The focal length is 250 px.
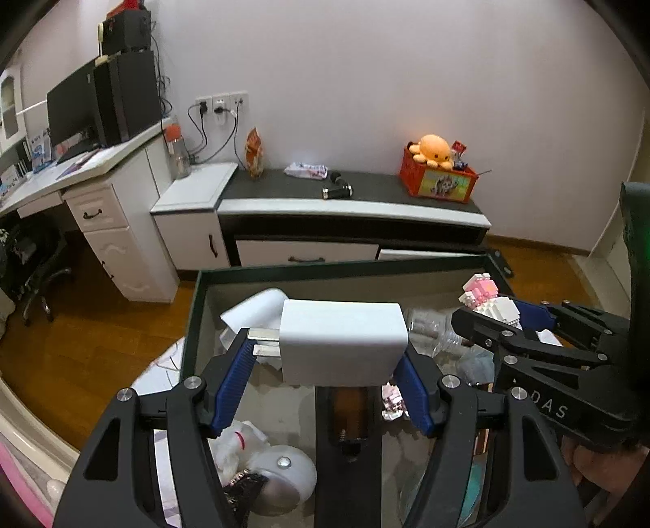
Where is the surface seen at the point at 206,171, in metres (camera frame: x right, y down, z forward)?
(-0.526, -0.448, 1.027)

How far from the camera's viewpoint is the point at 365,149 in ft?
3.544

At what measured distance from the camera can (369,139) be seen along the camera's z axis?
104.3cm

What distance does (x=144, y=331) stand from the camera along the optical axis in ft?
3.025

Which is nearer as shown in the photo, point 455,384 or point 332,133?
point 455,384

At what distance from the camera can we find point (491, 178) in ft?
3.785

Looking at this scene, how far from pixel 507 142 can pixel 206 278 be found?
5.139ft

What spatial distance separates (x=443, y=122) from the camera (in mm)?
953

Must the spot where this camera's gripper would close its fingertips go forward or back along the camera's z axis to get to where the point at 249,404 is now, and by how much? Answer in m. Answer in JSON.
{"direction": "forward", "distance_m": 0.034}

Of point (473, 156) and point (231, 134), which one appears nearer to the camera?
point (231, 134)

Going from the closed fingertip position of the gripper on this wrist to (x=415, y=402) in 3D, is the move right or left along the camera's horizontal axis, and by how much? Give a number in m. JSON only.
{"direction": "right", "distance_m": 0.033}

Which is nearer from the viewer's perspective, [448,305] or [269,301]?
[269,301]

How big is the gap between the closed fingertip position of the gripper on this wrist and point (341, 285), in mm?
85

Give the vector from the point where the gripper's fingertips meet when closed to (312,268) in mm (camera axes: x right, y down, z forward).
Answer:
(-5, -34, 68)

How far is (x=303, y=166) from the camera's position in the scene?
3.611 ft

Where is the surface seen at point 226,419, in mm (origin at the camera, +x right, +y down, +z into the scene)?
(-30, 49, 66)

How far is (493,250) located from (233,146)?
5.597 feet

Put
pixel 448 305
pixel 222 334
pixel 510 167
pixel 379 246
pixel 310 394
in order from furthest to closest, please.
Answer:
pixel 510 167, pixel 379 246, pixel 448 305, pixel 222 334, pixel 310 394

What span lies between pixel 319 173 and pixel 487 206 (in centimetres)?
108.8

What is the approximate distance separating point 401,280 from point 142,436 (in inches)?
8.58

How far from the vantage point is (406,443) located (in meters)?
0.146

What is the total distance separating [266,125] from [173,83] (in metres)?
0.520

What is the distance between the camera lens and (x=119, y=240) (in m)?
0.731

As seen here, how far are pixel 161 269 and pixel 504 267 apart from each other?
76.57 inches

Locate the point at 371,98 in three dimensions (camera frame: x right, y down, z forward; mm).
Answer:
(228, -739, 898)

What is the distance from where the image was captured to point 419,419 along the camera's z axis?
65 millimetres

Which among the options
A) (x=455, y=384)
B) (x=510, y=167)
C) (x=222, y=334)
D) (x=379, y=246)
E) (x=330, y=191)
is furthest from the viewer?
(x=510, y=167)
